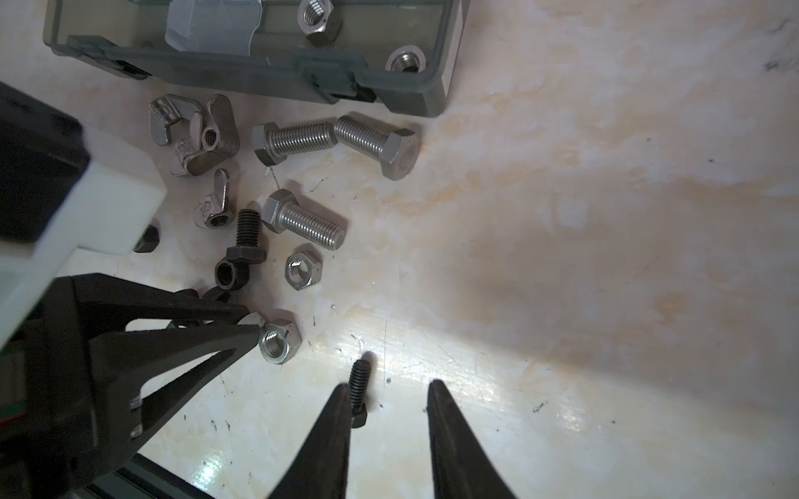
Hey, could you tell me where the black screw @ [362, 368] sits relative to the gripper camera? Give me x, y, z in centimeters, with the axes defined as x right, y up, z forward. (-1.8, -7.0, 16.9)
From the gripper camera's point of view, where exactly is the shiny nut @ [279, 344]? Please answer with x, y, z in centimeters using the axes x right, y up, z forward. (-7.7, -6.4, 19.1)
